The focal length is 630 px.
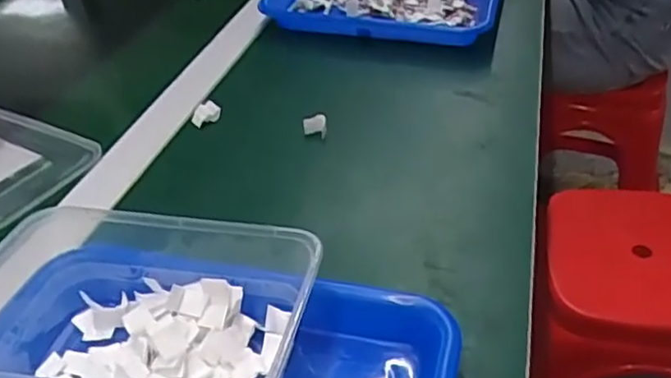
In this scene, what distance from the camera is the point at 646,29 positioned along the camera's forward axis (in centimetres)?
106.0

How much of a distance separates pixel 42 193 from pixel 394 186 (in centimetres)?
26.2

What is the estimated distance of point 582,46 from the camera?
3.459 ft

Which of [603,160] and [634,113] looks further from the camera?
[603,160]

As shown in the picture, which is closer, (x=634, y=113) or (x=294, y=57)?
(x=294, y=57)

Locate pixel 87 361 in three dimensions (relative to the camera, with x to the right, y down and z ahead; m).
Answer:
(-0.131, 0.092, 0.350)

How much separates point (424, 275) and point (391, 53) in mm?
294

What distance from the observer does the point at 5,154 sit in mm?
539

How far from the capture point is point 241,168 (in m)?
0.52

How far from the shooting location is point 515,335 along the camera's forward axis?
0.36 m

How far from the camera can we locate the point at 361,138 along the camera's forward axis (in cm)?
52.7

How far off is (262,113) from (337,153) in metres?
0.08

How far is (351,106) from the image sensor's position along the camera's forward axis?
551mm

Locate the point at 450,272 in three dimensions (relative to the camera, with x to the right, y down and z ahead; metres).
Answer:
(0.075, 0.054, 0.397)

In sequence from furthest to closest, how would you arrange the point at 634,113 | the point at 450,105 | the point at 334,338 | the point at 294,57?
the point at 634,113 > the point at 294,57 > the point at 450,105 > the point at 334,338

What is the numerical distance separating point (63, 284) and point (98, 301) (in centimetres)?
2.2

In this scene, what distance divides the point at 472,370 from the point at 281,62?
1.234ft

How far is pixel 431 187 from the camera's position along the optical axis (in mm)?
469

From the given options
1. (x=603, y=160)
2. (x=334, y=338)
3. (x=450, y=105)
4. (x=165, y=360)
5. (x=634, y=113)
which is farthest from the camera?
(x=603, y=160)

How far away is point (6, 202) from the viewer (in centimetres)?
48.8

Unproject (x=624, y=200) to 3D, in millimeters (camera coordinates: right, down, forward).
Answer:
(418, 16, 863)

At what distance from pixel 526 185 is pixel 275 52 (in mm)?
301

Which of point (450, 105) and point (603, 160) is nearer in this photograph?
point (450, 105)
